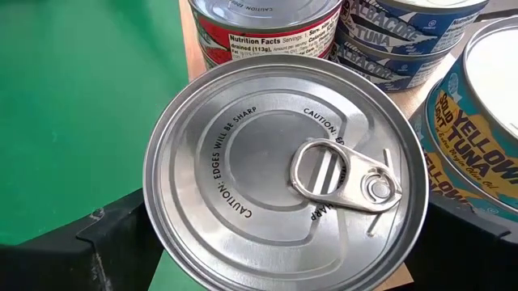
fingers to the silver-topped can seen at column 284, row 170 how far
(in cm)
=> 2.2 cm.
